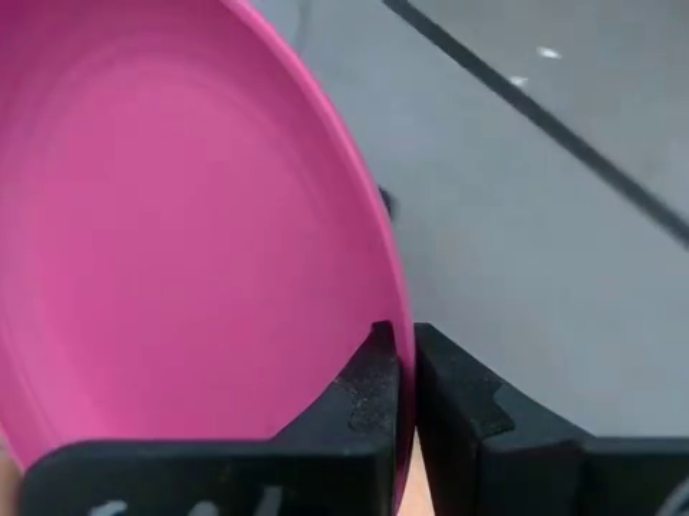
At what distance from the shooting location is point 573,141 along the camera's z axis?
0.507m

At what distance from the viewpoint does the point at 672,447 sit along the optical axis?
3.4cm

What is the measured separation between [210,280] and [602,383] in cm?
40.8

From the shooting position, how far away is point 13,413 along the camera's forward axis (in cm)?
17.7

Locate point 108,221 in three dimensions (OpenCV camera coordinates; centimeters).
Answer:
(-8.0, -1.2, 16.2)

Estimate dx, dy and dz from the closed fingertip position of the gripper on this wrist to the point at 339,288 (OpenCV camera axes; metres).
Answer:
(-0.017, -0.011, 0.010)

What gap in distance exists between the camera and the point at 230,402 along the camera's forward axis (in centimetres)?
14.9

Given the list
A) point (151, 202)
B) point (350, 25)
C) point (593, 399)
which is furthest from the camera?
point (350, 25)

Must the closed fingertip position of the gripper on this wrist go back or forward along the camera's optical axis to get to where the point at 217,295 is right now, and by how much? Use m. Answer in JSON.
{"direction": "forward", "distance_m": 0.036}

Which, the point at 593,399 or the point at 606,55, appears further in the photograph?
the point at 606,55

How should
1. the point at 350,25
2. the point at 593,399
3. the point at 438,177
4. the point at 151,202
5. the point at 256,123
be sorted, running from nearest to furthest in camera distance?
the point at 256,123
the point at 151,202
the point at 593,399
the point at 438,177
the point at 350,25

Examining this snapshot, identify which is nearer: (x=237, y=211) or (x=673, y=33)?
(x=237, y=211)

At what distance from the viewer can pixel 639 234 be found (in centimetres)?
46.9

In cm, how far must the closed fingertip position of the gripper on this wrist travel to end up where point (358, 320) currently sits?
1.6

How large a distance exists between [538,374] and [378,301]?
369 millimetres

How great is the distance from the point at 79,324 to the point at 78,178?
0.055m

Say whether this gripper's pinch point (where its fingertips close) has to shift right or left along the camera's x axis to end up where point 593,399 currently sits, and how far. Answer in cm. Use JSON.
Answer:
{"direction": "right", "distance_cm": 21.3}

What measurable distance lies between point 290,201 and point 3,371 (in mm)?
139

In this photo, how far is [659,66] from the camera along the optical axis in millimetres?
547

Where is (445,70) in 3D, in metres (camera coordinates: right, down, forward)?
(0.118, -0.219, 0.540)

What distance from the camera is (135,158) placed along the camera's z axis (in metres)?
0.148

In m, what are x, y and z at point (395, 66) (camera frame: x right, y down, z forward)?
(0.060, -0.223, 0.542)

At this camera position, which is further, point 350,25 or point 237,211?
point 350,25

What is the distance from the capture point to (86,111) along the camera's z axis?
151 millimetres

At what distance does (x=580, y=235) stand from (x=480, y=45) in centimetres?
26.1

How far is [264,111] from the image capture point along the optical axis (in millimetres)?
120

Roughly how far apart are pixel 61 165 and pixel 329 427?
150 mm
